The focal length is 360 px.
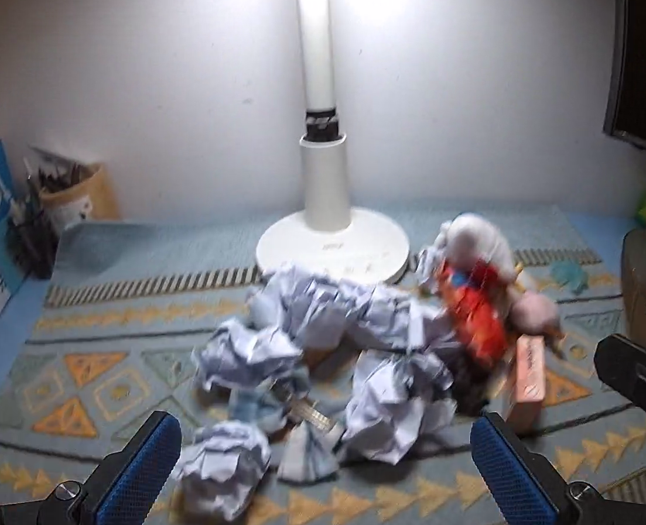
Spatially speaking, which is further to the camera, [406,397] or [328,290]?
[328,290]

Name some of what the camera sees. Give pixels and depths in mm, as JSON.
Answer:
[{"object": "crumpled papers", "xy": [320, 319], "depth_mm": 225}]

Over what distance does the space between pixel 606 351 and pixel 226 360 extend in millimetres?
215

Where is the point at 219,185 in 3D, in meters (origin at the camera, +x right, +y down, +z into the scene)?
(-0.124, -0.096, 0.422)

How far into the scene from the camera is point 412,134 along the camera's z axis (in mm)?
392

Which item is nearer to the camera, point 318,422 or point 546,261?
point 318,422

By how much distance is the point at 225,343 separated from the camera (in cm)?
23.3

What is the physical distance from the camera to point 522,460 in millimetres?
72

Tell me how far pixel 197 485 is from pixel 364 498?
9.8 centimetres

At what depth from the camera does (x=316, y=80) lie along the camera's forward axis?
0.295 meters

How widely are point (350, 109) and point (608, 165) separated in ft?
1.271

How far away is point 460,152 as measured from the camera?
403mm

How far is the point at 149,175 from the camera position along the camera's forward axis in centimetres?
40.5

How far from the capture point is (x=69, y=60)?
304mm

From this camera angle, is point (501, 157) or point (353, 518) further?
point (501, 157)

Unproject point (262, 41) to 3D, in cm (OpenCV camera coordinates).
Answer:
(-6.2, -23.7, 32.7)

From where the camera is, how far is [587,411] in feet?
0.667

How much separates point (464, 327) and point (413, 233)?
18.7cm
